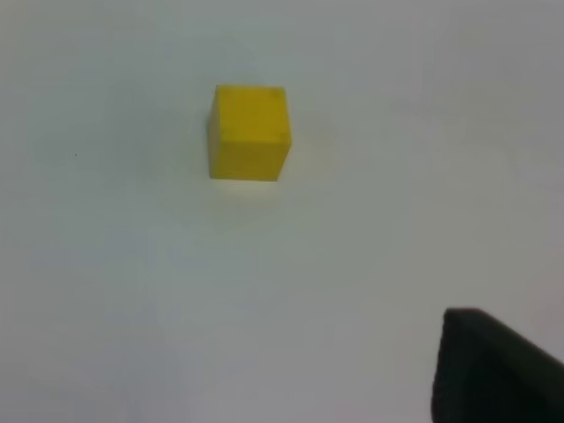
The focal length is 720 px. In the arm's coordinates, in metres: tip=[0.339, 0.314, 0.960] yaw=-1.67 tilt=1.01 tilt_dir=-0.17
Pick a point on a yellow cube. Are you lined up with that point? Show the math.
Yellow cube: pixel (249, 124)
Where the gripper would land if it went straight down: below the picture
Gap right in the picture ≈ 0.052 m
Gap up in the picture ≈ 0.189 m
Picture right, in the arm's axes = (cos(yaw), sin(yaw)) = (cos(-1.67), sin(-1.67)) = (-0.099, -0.995)
Picture up, in the arm's axes = (-sin(yaw), cos(yaw)) = (0.995, -0.099)
Move = gap right * picture right + gap up * picture up = 0.052 * (-0.099, -0.995) + 0.189 * (0.995, -0.099) = (0.183, -0.070) m
Target = tip + move = (0.339, 0.314) + (0.183, -0.070) = (0.522, 0.244) m
Distance to move = sqrt(0.183^2 + (-0.070)^2) = 0.196 m
Lined up (within 0.02 m)? 0.196 >= 0.02, so no
